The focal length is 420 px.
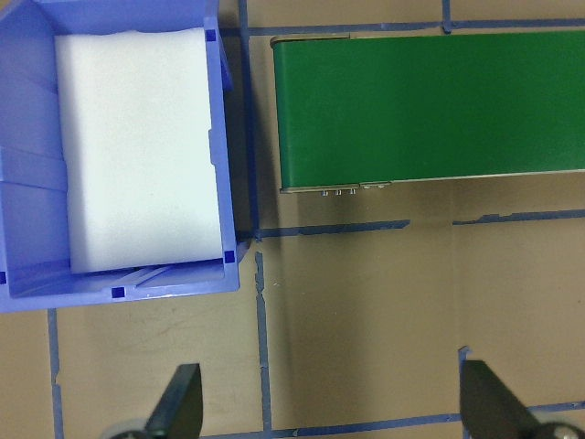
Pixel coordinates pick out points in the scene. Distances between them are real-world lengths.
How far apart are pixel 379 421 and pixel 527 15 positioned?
518 mm

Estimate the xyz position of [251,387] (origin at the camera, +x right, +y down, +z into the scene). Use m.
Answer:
(-0.052, 0.196, 0.495)

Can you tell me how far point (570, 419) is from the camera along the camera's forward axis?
1.664ft

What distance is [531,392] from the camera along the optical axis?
509 mm

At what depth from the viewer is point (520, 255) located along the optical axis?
0.508 meters

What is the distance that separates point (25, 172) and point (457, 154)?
1.355 feet

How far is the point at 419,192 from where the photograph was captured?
0.502m

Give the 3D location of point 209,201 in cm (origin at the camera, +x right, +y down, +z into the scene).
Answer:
(-9.3, -2.0, 45.5)

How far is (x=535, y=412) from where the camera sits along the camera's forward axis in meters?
0.509

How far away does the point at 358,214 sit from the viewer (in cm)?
49.9

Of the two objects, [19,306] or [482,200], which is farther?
[482,200]

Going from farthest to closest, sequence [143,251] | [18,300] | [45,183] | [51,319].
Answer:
[51,319] > [143,251] > [45,183] > [18,300]

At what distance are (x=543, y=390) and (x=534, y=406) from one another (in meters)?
0.022

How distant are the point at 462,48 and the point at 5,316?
582 mm

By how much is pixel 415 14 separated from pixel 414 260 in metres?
0.292

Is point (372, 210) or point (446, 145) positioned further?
point (372, 210)

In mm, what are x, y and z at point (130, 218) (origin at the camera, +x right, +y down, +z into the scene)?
(-176, -2, 450)

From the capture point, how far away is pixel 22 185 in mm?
377

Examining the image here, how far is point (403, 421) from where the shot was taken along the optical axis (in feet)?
1.646

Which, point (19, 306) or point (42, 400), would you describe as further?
point (42, 400)

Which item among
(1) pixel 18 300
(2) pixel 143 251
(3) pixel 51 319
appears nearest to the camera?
(1) pixel 18 300

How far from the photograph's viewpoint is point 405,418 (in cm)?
50.2

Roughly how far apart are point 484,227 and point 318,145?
23.4cm
